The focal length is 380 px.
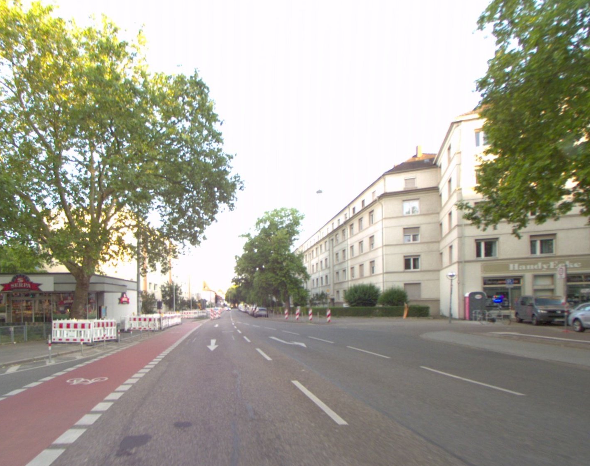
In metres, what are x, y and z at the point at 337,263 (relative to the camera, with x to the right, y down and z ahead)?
(6.16, 5.10, 63.31)

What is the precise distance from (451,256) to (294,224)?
25.6m

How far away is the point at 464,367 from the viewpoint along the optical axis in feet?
34.9

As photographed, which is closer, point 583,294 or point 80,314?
point 80,314

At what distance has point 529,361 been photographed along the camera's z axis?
12411mm

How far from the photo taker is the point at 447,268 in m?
40.2

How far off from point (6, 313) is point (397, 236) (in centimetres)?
3872

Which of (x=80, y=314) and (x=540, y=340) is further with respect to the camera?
(x=80, y=314)

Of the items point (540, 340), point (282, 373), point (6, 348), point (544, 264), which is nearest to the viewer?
point (282, 373)

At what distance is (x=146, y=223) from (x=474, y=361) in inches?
851

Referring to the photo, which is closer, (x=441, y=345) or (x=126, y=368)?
(x=126, y=368)

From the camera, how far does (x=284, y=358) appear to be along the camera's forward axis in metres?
11.4

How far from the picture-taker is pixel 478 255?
41.4 m

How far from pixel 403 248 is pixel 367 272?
6.70 meters

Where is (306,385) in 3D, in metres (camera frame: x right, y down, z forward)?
(0.23, 3.10, 7.56)

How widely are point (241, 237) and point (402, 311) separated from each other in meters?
30.5

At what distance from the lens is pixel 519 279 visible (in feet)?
119

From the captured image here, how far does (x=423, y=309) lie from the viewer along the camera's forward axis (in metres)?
35.4

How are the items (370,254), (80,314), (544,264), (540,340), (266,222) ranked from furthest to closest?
(266,222)
(370,254)
(544,264)
(80,314)
(540,340)

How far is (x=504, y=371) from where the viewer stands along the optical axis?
10311mm

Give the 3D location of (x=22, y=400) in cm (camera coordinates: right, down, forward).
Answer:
(-516, 308, 582)

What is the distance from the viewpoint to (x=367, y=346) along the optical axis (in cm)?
1497

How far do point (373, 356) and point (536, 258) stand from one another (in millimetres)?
26784
